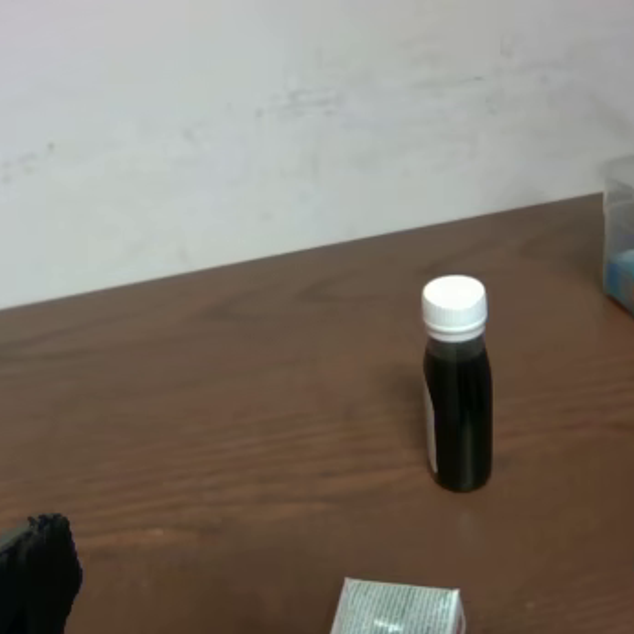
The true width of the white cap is one inch.
